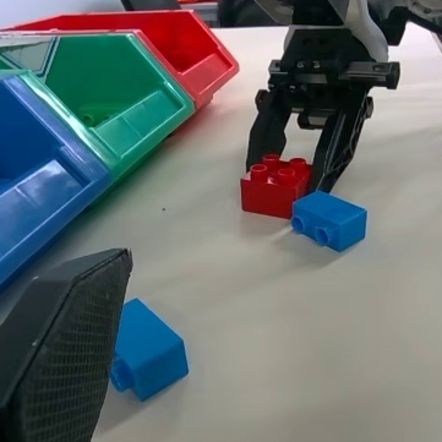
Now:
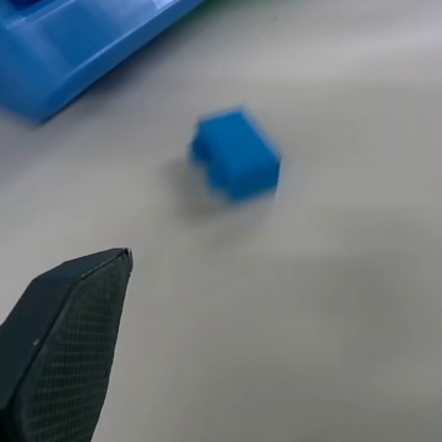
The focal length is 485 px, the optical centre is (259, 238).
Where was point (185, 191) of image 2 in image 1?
hidden
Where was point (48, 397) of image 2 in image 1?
on the gripper
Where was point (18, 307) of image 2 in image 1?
on the gripper
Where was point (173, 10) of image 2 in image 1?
[57, 220]
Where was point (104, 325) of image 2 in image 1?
on the gripper
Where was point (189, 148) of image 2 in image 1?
hidden
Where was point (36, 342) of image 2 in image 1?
on the gripper
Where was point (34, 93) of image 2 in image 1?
out of view
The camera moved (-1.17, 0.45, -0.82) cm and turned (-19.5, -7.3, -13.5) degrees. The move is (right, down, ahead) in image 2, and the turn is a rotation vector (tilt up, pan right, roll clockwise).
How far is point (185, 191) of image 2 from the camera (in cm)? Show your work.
In image 1: hidden, so can't triangulate
Depth by eye ≈ 17.9 cm
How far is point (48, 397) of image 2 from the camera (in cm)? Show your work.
In image 1: it moves with the camera, so can't triangulate
Depth by eye ≈ 6.4 cm
